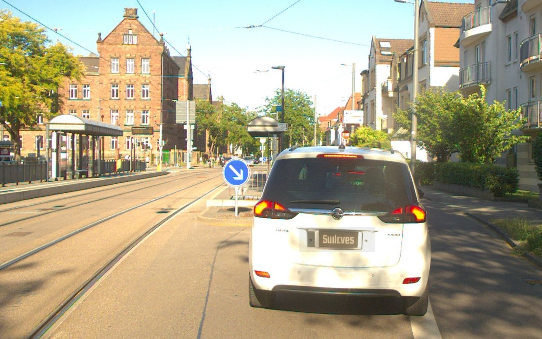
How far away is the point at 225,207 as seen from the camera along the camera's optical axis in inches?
690

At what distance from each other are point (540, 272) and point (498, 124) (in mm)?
19623

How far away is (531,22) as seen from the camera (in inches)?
1159

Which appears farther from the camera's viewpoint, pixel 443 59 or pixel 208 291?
pixel 443 59

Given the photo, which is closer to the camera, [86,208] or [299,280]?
[299,280]

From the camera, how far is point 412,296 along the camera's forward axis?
5941mm

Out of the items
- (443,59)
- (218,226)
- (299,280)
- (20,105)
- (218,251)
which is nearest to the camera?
(299,280)

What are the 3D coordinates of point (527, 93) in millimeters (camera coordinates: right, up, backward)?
(12302, 3478, -29752)

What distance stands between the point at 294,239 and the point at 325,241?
28 centimetres

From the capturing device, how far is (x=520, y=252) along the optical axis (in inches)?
429

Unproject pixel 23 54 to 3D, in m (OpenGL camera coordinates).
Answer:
(-20.59, 9.18, -54.31)

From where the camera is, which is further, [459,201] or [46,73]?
[46,73]

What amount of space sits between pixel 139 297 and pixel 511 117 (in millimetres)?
24897

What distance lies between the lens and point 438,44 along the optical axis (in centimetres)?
4902

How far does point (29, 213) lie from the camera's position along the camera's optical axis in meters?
17.8

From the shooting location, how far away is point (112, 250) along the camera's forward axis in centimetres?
1056

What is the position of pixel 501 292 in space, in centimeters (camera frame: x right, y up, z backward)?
(280, -142, -760)

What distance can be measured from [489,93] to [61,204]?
24113 millimetres

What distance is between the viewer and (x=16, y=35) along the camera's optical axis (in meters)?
56.6

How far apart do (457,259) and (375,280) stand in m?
4.76

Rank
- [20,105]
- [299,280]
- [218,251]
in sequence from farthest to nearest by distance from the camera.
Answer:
[20,105] > [218,251] > [299,280]

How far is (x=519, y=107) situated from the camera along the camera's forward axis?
3073 cm

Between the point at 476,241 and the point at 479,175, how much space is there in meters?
12.8
